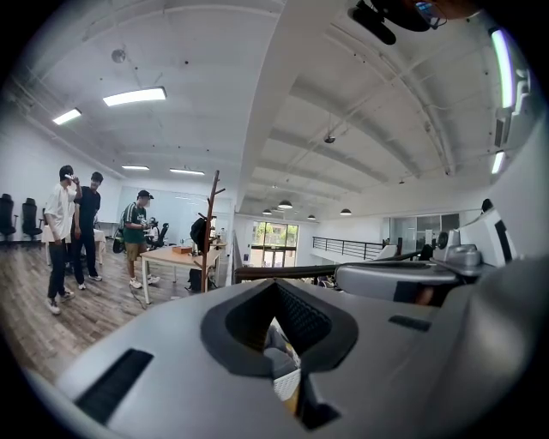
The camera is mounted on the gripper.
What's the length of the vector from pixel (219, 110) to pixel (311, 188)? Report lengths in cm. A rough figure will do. 507 cm
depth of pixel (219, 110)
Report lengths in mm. 2153 mm
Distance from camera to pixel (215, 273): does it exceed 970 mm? yes
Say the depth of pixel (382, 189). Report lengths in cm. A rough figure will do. 531 cm
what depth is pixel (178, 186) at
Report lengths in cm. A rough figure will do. 429 cm
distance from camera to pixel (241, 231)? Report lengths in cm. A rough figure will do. 744 cm
